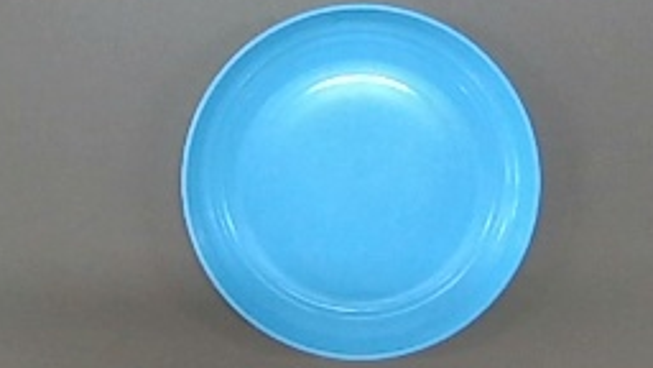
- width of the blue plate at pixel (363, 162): 195 mm
